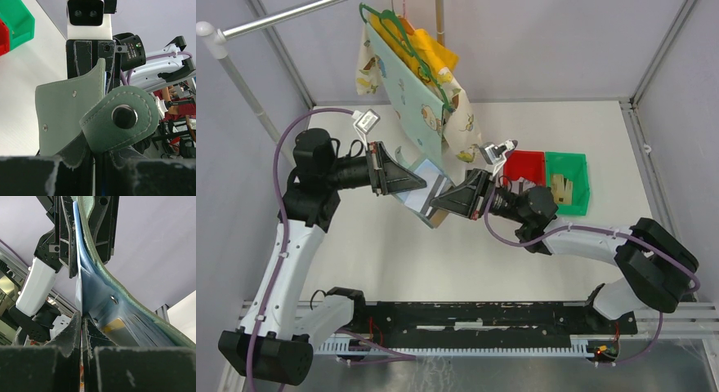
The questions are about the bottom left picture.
Is the blue-silver pockets at pixel (95, 284) less than 0.056 m away from the gripper tips or not? Return a boolean.
True
